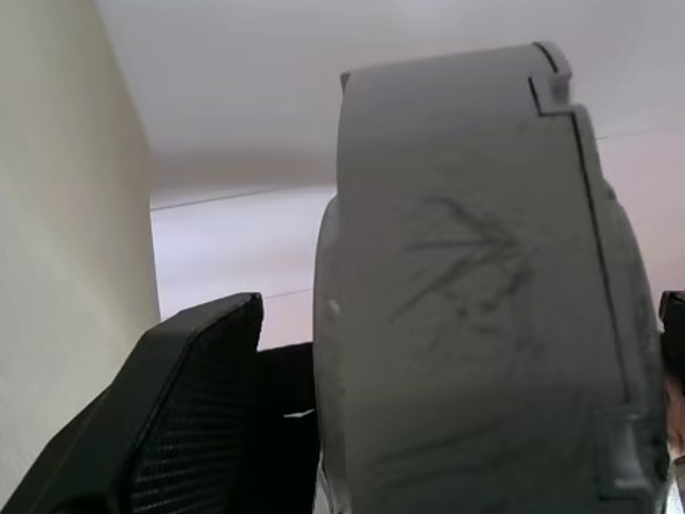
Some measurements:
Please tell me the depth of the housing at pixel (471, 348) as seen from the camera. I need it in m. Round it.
approx. 0.07m
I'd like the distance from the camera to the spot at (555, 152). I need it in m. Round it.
approx. 0.08m
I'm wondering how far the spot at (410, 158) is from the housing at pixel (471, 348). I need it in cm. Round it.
approx. 3cm
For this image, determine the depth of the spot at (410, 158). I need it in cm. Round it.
approx. 8cm
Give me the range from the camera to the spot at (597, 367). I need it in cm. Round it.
approx. 7cm
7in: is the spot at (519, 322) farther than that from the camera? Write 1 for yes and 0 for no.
0
